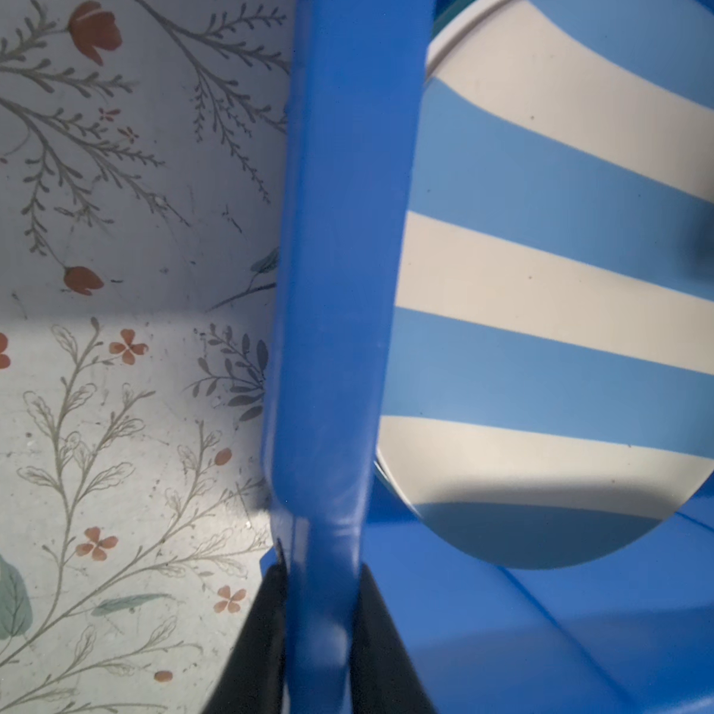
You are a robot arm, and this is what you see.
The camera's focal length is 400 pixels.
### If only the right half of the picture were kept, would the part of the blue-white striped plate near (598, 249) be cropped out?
No.

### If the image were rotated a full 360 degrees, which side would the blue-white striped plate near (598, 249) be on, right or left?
Right.

